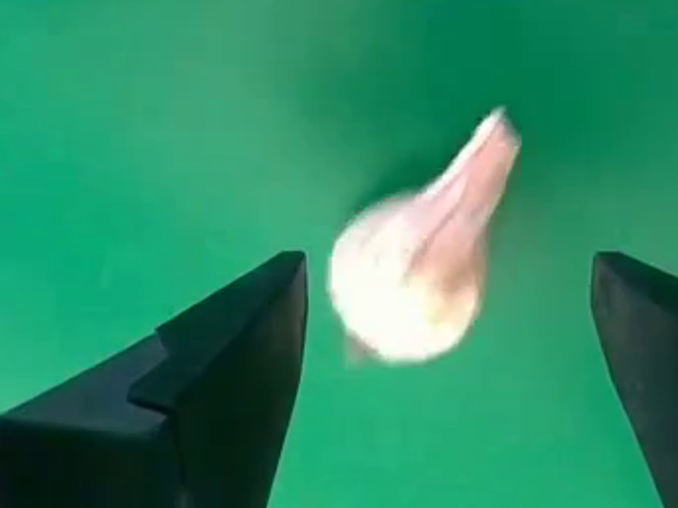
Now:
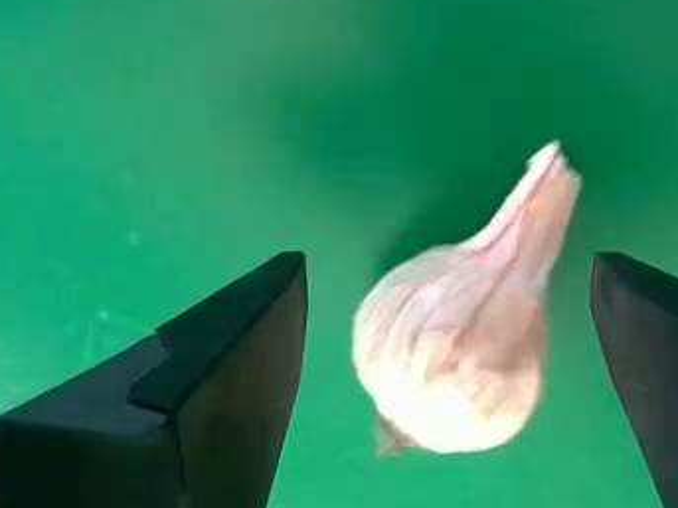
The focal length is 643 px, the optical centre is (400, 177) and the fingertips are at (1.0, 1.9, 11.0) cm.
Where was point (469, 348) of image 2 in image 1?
[420, 272]
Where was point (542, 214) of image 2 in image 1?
[485, 170]
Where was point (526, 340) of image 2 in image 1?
[467, 266]
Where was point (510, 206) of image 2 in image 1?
[458, 164]
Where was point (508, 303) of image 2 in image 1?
[453, 238]
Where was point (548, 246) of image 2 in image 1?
[490, 195]
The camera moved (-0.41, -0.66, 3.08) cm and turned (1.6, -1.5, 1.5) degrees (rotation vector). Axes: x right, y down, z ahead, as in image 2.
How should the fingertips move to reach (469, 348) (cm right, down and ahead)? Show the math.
In image 1: (420, 272)
Lens distortion: small
With the camera's turn undone = (420, 272) rotated by (-1.6, 1.5, -1.5) degrees = (440, 290)
Shift in y = 290 - 348 = -58 px
Pixels from centre = 290 - 177 = 113 px
Depth = (focal length · move down - pixels from centre · move ahead) / shift = (643 · (-0.66) - 113 · 3.08) / (-58) = (-424.38 - 348.04) / (-58) = -772.42 / (-58) = 13.3 cm
Right of the camera = (x - centre x) · depth / focal length = (469 - 400) · 13.3 / 643 = 1.4 cm
Down from the camera = (y - centre y) · depth / focal length = (348 - 177) · 13.3 / 643 = 3.5 cm
Offset = (right, down, depth) - fingertips = (1.4, 3.5, 13.3) - (1.0, 1.9, 11.0) = (0.4, 1.6, 2.3) cm
Would the fingertips close on that exact spot? no
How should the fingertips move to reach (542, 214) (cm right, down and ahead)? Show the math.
In image 1: (485, 170)
Lens distortion: small
With the camera's turn undone = (485, 170) rotated by (-1.6, 1.5, -1.5) degrees = (502, 186)
Shift in x = 502 - 542 = -40 px
Pixels from centre = 502 - 400 = 102 px
Depth = (focal length · move right - pixels from centre · move ahead) / shift = (643 · (-0.41) - 102 · 3.08) / (-40) = (-263.63 - 314.16) / (-40) = -577.79 / (-40) = 14.4 cm
Right of the camera = (x - centre x) · depth / focal length = (542 - 400) · 14.4 / 643 = 3.2 cm
Down from the camera = (y - centre y) · depth / focal length = (214 - 177) · 14.4 / 643 = 0.8 cm
Offset = (right, down, depth) - fingertips = (3.2, 0.8, 14.4) - (1.0, 1.9, 11.0) = (2.2, -1.1, 3.4) cm
Would the fingertips close on that exact spot? no
